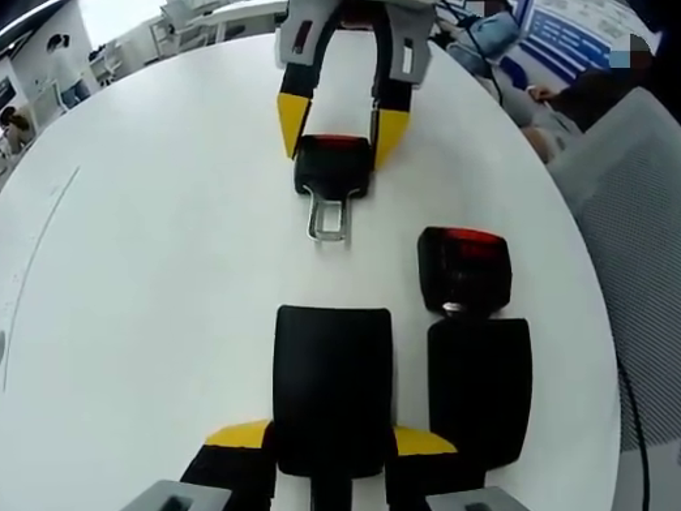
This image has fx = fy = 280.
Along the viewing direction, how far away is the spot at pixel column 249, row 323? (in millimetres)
Close to 143 millimetres.
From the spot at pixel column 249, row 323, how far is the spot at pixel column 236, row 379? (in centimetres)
Roughly 3.2 centimetres in a straight line.
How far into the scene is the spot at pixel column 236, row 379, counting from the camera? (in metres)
0.127 metres, roughly.
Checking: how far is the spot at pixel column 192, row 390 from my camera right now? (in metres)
I'd estimate 0.122 metres.
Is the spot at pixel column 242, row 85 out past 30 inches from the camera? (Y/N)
N
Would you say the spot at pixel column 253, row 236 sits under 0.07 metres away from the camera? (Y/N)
N
